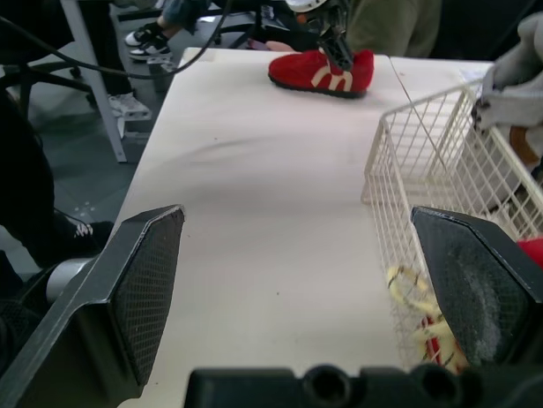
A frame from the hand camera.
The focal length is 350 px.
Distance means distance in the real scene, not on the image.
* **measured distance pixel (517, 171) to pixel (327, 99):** 13.0 in
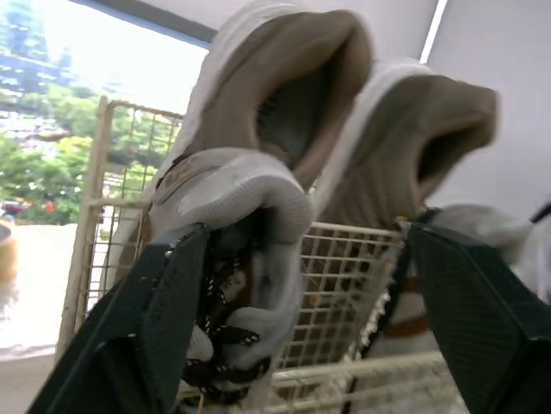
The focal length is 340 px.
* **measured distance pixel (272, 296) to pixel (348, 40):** 4.7 in
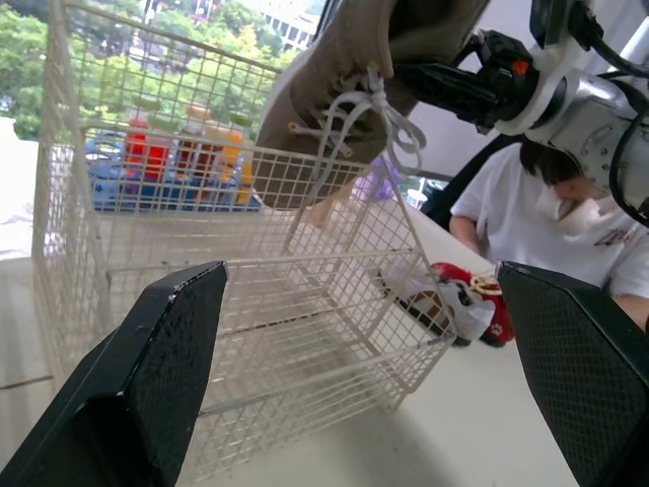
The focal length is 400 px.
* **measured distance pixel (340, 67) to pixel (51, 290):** 9.9 in
